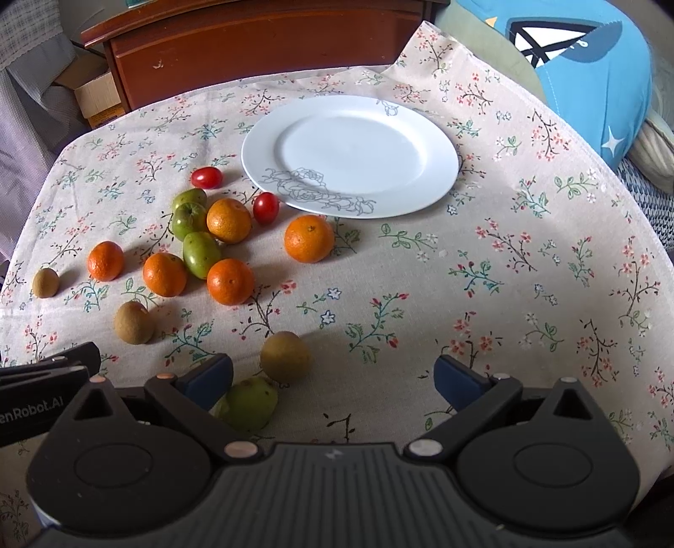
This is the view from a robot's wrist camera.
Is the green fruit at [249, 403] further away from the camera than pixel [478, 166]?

No

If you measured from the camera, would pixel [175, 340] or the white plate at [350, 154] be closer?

Pixel [175, 340]

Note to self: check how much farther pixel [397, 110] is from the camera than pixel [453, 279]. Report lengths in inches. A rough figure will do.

4 inches

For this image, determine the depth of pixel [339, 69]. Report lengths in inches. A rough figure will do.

15 inches

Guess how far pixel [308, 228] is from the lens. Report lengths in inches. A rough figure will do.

8 inches

